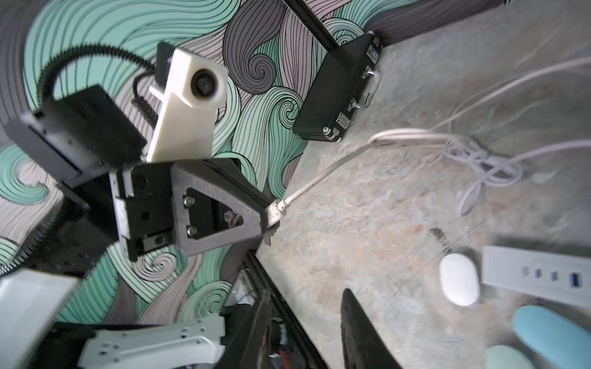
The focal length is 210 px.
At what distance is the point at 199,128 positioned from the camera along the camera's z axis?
170 millimetres

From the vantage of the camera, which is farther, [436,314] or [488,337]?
[436,314]

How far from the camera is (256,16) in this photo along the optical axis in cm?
59.7

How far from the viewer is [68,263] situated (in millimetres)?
195

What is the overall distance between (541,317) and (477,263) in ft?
0.240

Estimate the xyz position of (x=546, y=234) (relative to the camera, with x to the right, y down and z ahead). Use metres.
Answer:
(0.291, 0.058, 0.244)

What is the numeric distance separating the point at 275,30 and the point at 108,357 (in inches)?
30.59

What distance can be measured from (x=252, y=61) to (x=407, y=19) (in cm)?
42.4

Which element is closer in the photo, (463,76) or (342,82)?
(463,76)

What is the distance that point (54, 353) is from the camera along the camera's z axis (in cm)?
28.6

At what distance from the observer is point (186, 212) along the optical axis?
14.7 cm

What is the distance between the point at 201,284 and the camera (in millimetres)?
699

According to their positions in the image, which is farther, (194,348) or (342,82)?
(342,82)

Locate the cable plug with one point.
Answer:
(275, 211)

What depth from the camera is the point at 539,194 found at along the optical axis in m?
0.262

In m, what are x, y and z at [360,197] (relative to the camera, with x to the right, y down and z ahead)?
(0.133, 0.031, 0.456)

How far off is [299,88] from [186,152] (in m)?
0.610

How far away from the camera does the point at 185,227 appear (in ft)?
0.490
